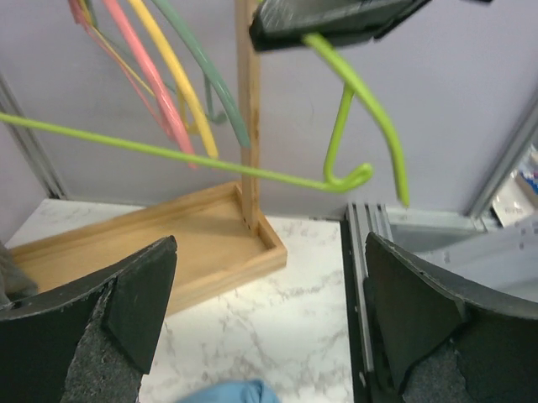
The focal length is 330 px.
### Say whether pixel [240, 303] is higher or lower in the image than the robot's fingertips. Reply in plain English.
In the image, pixel [240, 303] appears lower than the robot's fingertips.

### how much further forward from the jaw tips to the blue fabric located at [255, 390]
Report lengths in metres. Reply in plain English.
That'd be 0.011 metres.

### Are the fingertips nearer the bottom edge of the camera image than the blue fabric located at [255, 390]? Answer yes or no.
No.

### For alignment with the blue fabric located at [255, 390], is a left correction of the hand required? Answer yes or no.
yes

